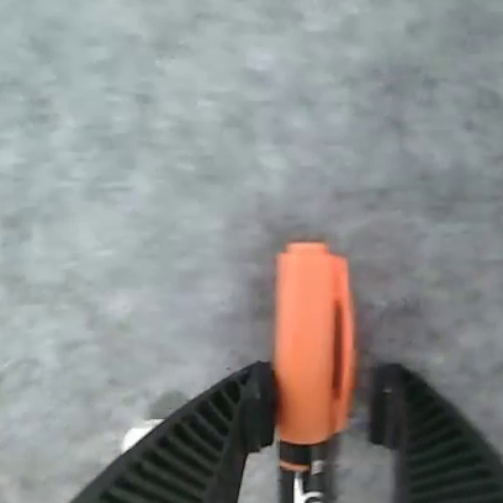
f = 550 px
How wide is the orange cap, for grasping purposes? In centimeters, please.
About 1.7 cm, judging by the image.
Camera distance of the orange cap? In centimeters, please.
About 11.3 cm.
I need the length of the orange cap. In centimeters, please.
I'd say 4.1 cm.
